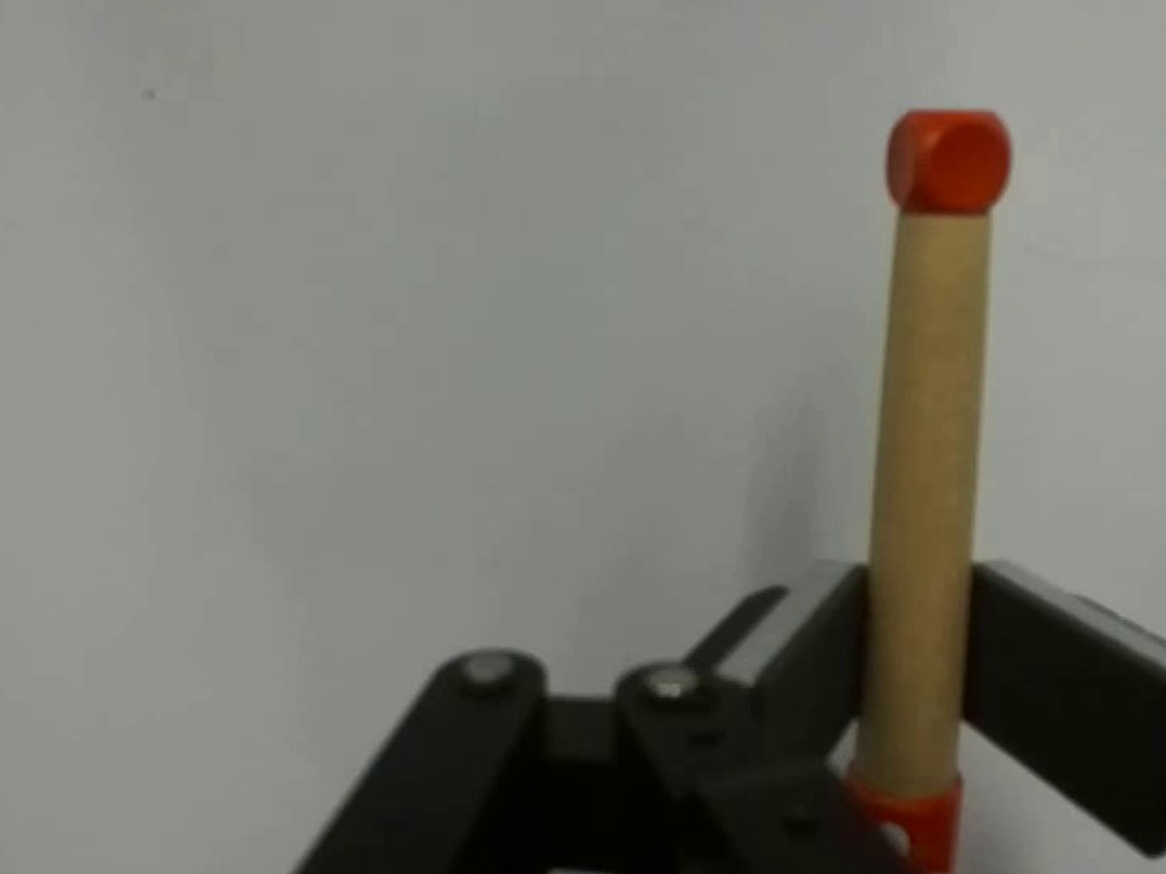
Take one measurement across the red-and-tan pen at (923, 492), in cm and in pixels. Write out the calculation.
True span ≈ 1.3 cm
Opposite edges: (873, 489), (976, 496)
Apparent span = √((976 - 873)² + (496 - 489)²) = 103 px
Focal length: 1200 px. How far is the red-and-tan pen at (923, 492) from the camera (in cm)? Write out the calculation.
Distance from the camera = focal length · true span / apparent span = 1200 · 1.3 / 103 = 15.1 cm
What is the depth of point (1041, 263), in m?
0.19
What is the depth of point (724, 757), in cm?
11.2
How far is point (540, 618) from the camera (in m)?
0.24
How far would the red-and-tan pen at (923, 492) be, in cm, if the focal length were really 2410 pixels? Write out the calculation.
Distance from the camera = focal length · true span / apparent span = 2410 · 1.3 / 103 = 30.4 cm
